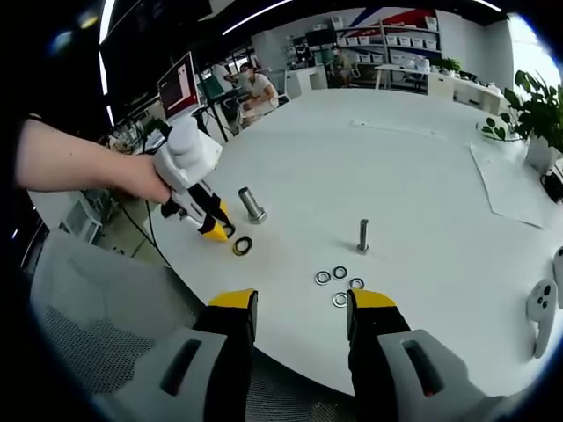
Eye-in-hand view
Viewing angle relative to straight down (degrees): 47 degrees
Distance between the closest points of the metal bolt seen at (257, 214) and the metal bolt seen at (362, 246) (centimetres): 16.0 centimetres
